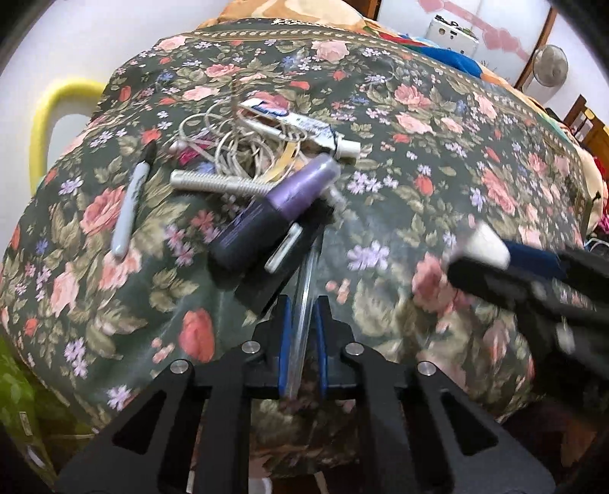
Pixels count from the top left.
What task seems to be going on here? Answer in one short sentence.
A gripper seems to be picking up items from a small pile.
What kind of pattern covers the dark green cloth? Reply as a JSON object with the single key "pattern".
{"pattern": "floral"}
What's the distance between the floral bedspread at (438,160) and the spot at (282,258)? A rough figure will do.
19 cm
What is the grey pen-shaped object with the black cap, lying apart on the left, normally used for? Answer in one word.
Writing
